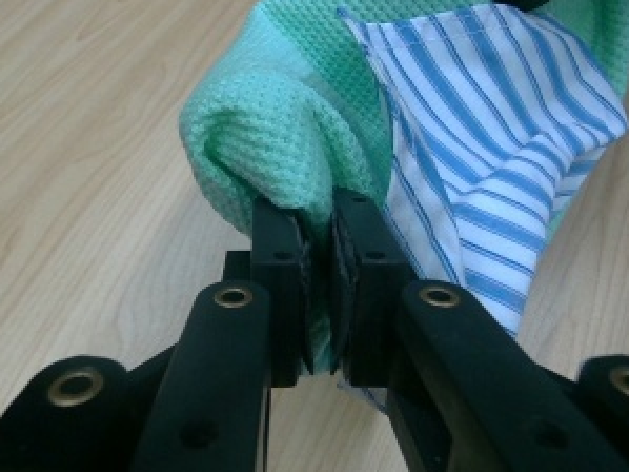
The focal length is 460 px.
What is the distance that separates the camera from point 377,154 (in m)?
0.12

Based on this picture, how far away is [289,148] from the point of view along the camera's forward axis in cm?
9.6

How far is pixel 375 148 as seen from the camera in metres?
0.13

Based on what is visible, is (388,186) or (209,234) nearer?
(388,186)

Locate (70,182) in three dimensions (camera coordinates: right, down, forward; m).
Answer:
(-0.123, -0.027, 0.219)

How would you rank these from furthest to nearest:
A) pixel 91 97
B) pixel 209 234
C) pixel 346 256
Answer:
pixel 91 97, pixel 209 234, pixel 346 256

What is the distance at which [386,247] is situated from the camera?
0.276ft

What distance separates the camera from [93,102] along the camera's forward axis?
9.58 inches

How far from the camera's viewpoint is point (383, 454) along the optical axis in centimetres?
16.7

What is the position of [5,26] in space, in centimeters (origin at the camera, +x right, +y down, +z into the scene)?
(-19.7, -13.3, 27.3)

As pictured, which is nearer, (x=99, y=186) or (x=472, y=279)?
(x=472, y=279)

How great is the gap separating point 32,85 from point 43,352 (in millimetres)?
160

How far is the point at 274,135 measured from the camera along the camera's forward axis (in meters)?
0.10

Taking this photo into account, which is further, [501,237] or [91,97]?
[91,97]

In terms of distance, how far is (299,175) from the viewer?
0.10 m

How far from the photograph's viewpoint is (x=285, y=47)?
0.12m

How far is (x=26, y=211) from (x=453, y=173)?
0.20 metres

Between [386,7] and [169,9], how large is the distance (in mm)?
207

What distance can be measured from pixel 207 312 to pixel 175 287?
133 mm

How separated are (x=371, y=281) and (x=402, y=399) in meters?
0.02

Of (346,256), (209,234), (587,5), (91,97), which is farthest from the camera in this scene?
(91,97)

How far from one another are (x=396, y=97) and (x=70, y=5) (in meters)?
0.27

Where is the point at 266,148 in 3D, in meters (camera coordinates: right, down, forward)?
(-0.010, -0.019, 0.097)
